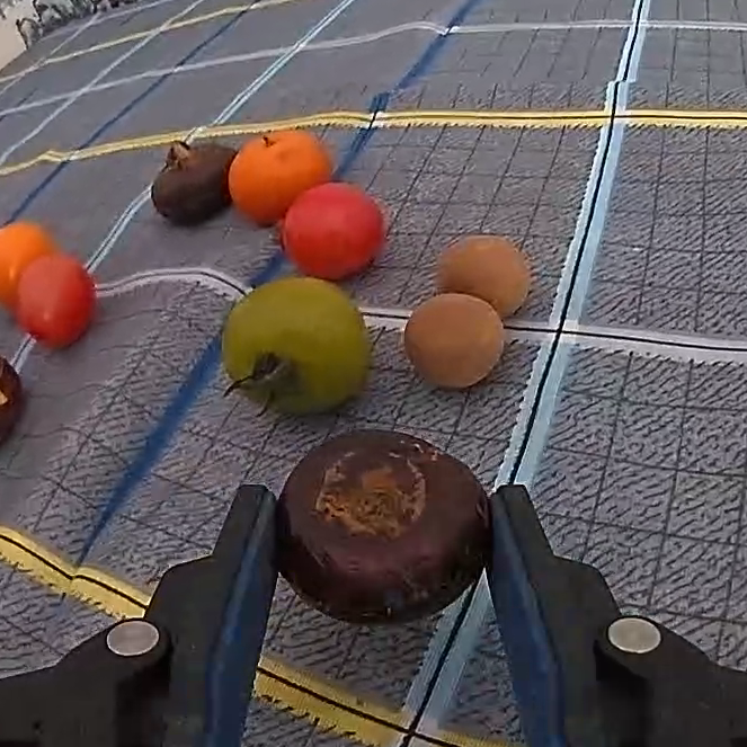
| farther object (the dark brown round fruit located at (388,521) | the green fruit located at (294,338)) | the green fruit |
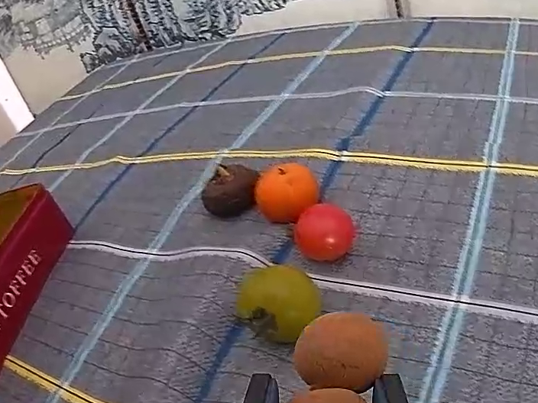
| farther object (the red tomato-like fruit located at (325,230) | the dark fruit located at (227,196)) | the dark fruit |
